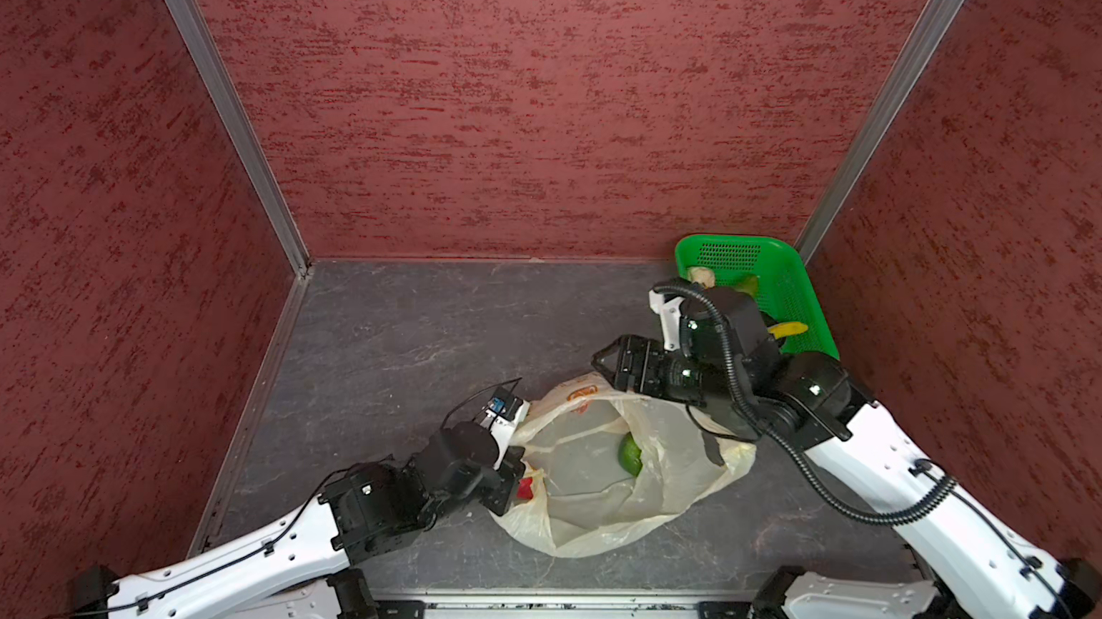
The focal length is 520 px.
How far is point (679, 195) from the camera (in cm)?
112.2
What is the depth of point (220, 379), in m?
0.959
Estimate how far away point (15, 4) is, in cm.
56.9
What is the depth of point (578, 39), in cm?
86.4
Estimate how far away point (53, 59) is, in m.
0.613
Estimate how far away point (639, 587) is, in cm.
79.8
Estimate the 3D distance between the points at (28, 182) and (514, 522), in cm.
69.1
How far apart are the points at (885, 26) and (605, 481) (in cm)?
89.8
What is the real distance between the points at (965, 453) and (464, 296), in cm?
93.7
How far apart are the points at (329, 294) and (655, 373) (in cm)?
84.2
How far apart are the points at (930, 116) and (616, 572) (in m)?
0.917
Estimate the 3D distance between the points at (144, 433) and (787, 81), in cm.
120.5
